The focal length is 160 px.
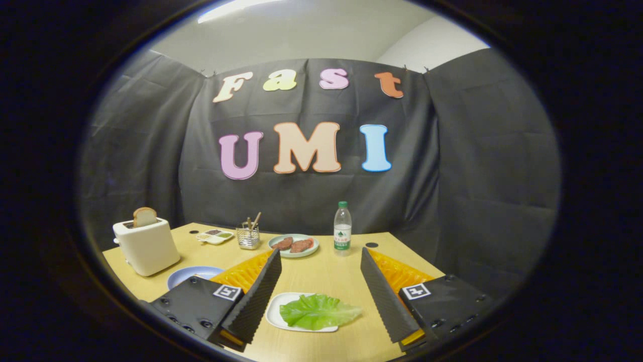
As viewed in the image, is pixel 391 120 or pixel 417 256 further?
pixel 391 120

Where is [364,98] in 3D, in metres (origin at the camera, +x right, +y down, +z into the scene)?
(0.259, -0.688, 0.946)

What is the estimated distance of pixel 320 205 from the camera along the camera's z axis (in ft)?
3.123

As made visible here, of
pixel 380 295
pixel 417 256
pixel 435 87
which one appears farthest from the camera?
pixel 435 87

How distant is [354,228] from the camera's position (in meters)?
0.931

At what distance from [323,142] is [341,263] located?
0.743 metres

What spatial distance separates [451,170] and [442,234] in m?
0.474

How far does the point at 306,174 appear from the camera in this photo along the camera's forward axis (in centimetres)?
94.5

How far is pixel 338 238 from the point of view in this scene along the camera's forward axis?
0.589 meters

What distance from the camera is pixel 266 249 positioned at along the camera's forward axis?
2.083ft

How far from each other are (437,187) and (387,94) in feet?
2.682

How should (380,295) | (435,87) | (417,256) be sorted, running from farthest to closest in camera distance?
1. (435,87)
2. (417,256)
3. (380,295)

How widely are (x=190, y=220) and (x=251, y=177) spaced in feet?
2.157

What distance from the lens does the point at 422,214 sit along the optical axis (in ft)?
2.994

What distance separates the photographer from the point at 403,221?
0.923 m

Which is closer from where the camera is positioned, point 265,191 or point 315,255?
point 315,255

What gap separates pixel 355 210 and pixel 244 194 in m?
0.686

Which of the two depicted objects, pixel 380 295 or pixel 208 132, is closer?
pixel 380 295

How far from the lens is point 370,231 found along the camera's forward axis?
91.3cm

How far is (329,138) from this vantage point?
36.99 inches

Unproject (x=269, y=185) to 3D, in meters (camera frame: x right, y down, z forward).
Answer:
(-0.337, -0.012, 0.941)

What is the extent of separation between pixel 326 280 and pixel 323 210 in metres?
0.558

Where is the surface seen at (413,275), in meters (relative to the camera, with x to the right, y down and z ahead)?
(0.060, 0.069, 0.086)
